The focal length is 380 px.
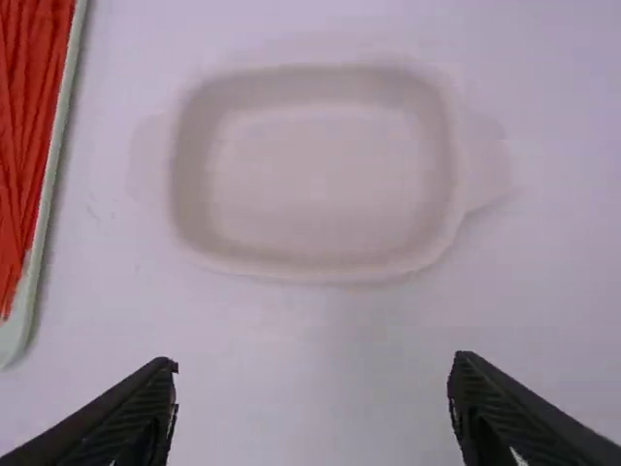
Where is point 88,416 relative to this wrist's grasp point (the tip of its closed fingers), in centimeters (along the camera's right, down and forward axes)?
(-3.9, -0.4, -3.0)

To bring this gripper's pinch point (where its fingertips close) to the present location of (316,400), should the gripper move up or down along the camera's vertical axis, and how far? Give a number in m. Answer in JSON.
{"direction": "down", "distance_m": 0.076}

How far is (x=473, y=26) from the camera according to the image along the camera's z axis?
0.924 feet

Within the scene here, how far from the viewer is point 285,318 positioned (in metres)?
0.269

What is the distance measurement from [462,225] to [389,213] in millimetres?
50

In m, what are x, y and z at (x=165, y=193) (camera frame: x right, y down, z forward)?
(-0.096, -0.029, 0.250)

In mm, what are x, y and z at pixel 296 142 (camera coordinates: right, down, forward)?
(-11, -71, 285)

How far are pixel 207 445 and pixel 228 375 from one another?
50 mm

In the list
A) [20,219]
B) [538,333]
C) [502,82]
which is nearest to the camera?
[538,333]

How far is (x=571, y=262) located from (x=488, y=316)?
0.214ft

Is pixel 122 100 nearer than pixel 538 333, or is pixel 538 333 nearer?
pixel 538 333

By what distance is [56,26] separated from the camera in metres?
0.315

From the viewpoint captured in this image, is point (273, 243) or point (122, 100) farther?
point (122, 100)

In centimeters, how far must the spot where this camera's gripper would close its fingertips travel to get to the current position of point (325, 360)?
17.4

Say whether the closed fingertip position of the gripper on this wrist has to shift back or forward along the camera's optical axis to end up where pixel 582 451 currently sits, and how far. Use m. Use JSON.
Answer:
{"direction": "back", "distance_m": 0.041}

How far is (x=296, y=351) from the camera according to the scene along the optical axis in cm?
26.5

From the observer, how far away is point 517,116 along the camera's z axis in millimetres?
268

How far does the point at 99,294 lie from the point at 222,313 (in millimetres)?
100

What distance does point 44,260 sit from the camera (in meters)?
0.300

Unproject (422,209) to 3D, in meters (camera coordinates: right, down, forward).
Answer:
(0.076, -0.019, 0.260)

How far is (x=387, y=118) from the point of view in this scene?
0.905ft

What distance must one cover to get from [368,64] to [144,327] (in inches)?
9.65

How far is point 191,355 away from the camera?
274mm

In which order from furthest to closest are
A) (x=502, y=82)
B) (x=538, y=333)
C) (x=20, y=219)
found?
1. (x=20, y=219)
2. (x=502, y=82)
3. (x=538, y=333)

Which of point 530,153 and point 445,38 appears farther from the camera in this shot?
point 445,38

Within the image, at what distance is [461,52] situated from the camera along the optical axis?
28.0 cm

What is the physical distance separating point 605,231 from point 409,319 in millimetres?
142
